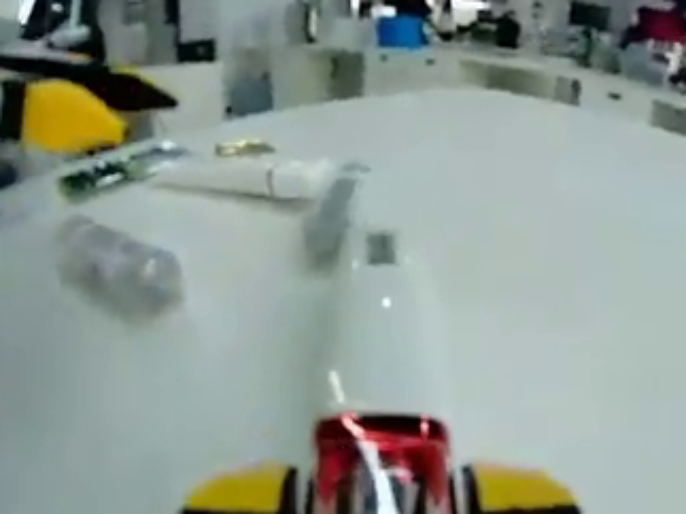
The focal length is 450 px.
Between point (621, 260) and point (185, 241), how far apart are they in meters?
0.310

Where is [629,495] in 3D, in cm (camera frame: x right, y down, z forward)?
(10.2, 8.6, 11.9)

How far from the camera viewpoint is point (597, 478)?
128 mm

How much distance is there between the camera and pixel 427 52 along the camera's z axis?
2728 mm

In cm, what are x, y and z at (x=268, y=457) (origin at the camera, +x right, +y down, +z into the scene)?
(-2.8, 7.3, 15.0)

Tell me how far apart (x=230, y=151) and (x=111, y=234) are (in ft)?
0.925

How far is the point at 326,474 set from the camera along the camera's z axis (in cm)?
10.2

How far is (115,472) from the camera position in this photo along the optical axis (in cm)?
14.0

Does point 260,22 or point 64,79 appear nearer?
point 64,79

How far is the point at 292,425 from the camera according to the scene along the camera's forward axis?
0.537 ft

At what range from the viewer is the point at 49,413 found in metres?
0.163

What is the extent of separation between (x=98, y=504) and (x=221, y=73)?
2.357 metres

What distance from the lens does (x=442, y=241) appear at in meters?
0.297

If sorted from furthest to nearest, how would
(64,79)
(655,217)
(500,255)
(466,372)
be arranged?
(655,217) → (500,255) → (64,79) → (466,372)

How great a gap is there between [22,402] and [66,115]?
135 mm

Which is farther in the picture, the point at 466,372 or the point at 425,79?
the point at 425,79

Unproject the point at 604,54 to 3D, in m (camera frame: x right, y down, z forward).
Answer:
(2.414, -1.962, 3.367)

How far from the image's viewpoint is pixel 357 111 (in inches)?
28.39

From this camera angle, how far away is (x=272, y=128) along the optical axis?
0.626 metres

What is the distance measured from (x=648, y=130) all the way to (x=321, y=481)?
95.5 cm

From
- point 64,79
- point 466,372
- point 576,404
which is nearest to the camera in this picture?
point 576,404

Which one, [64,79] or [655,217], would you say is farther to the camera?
[655,217]

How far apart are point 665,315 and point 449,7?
18.670ft
